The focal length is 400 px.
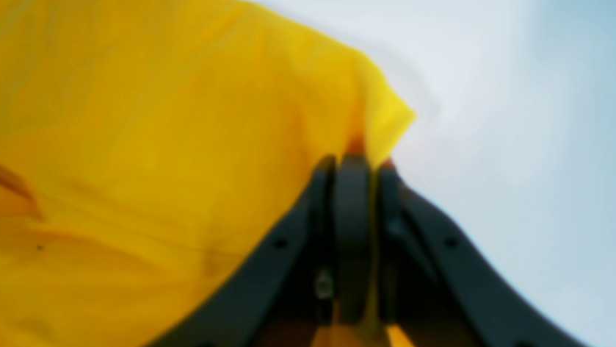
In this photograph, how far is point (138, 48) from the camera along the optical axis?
15.2 centimetres

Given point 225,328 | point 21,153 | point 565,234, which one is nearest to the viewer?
point 225,328

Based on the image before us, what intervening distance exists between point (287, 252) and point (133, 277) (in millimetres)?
90

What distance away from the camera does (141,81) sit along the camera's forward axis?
5.93 inches

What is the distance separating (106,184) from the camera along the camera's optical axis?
0.489 ft

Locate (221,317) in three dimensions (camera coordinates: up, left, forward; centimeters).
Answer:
(-2.3, 1.3, 6.4)

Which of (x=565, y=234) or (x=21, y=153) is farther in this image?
(x=21, y=153)

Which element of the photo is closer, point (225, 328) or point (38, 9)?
point (225, 328)

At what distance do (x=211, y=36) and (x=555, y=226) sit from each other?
0.128m

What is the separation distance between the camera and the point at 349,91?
5.09 inches

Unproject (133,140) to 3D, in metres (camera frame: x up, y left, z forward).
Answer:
(0.011, 0.059, 0.149)

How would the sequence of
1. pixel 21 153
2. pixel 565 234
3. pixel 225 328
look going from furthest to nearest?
pixel 21 153 → pixel 565 234 → pixel 225 328

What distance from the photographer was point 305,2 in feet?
0.491

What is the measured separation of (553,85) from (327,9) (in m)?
0.080

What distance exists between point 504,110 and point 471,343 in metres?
0.089

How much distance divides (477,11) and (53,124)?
15.0 cm

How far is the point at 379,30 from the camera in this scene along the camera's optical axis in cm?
13.9

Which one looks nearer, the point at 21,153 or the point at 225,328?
the point at 225,328

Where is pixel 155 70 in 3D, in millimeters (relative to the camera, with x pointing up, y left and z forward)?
(35, 51, 149)

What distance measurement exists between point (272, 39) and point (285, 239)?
0.080 metres

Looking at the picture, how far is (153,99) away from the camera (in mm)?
148

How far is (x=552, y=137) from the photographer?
118 mm

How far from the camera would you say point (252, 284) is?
0.234ft
